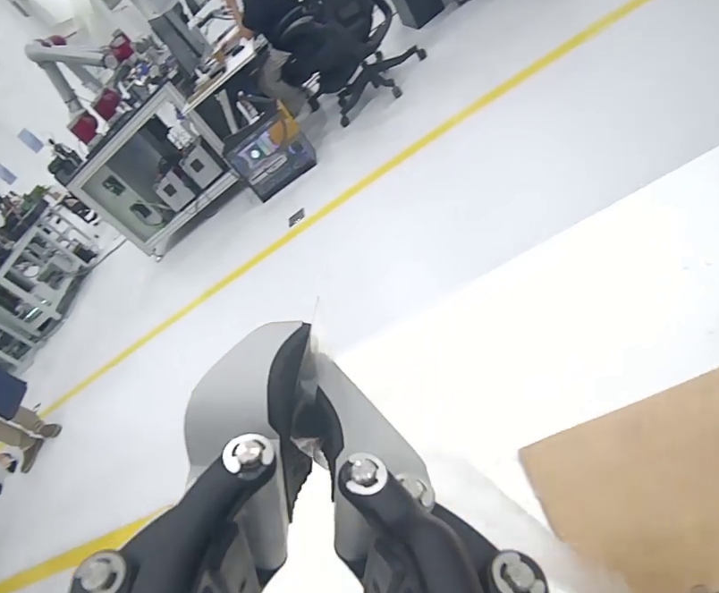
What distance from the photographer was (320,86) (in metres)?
3.19

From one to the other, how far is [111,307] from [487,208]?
3.12m

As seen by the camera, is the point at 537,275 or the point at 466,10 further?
the point at 466,10

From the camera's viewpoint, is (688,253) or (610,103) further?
(610,103)

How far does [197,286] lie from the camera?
107.83 inches

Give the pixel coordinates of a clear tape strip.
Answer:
(532, 546)

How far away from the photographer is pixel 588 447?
287 mm

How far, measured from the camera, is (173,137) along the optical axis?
355.3cm

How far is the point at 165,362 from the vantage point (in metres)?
2.34

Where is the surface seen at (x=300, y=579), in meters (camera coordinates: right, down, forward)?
(-0.071, 0.358, 0.492)

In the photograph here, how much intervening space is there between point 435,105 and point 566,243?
83.45 inches

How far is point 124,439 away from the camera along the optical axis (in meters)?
2.06

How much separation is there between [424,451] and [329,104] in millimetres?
3378

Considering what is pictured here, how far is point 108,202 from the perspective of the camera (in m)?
3.20

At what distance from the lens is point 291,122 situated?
2833 millimetres

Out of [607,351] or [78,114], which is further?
[78,114]

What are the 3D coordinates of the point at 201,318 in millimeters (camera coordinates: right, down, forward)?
(-919, 124, 2427)

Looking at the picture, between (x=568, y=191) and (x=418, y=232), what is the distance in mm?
557
